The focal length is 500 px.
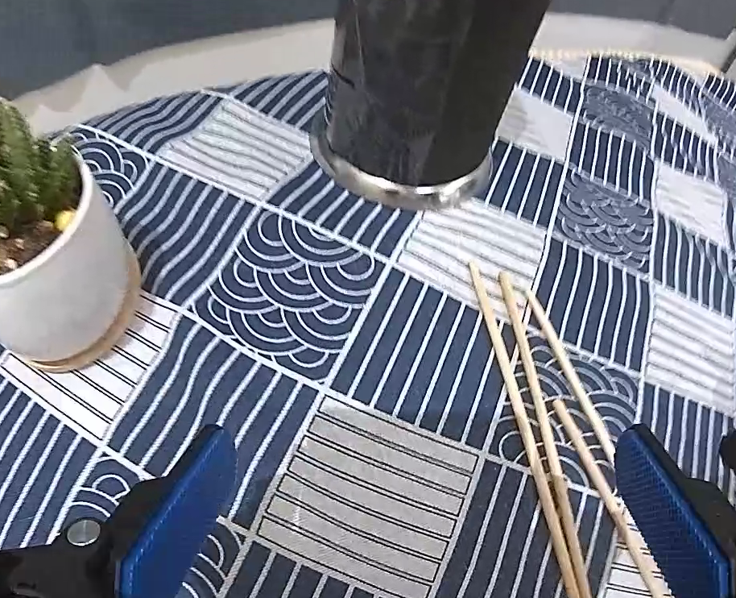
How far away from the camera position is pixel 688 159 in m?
0.366

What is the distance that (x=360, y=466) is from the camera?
0.655 ft

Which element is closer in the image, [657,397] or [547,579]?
[547,579]

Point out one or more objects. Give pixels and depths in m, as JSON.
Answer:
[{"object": "black cylindrical holder", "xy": [436, 43], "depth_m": 0.200}, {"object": "blue patterned tablecloth", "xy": [343, 479], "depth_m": 0.195}, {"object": "white pot", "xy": [37, 261], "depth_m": 0.147}]

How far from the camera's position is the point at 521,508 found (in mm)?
196

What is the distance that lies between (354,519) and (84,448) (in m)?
0.121

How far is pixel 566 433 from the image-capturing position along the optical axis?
8.60 inches

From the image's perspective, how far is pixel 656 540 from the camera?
0.082 meters

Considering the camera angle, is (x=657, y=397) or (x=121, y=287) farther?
(x=657, y=397)

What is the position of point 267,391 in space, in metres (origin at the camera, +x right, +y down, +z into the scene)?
(-0.044, 0.040, 0.212)

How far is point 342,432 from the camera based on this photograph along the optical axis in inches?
8.13

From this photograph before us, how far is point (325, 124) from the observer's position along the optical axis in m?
0.290

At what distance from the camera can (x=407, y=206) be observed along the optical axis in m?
0.279

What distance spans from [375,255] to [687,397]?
19.5 centimetres

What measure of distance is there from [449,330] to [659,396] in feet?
0.411

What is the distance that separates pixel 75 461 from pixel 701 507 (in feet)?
0.725

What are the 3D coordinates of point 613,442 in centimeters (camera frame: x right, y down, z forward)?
(12.1, 7.2, 21.8)

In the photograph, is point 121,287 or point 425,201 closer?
point 121,287
